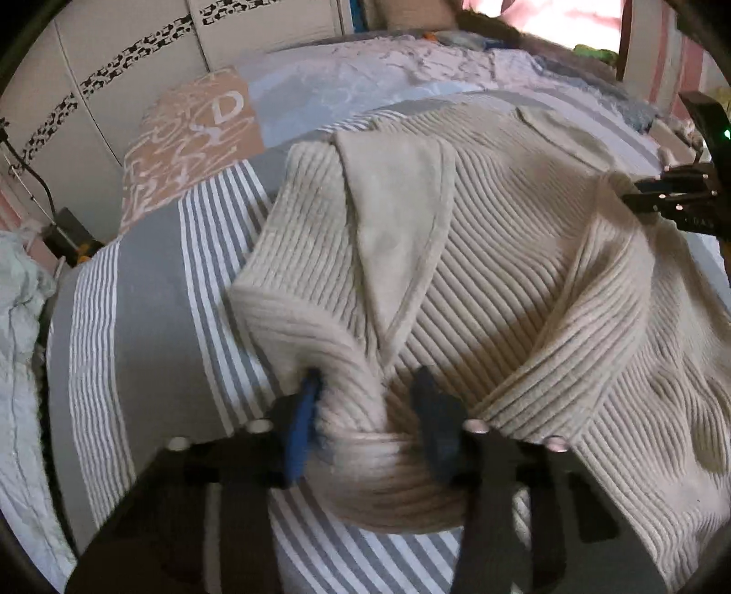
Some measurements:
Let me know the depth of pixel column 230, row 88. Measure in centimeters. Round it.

About 78 cm from the camera.

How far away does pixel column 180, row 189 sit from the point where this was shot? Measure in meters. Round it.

It's about 0.59 m away.

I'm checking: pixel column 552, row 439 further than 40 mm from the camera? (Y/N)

Y

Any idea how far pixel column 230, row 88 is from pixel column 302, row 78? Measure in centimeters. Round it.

Best guess: 34 cm.

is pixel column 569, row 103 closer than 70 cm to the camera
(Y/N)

Y

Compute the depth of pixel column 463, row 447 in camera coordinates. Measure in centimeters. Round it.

Depth: 7 cm.

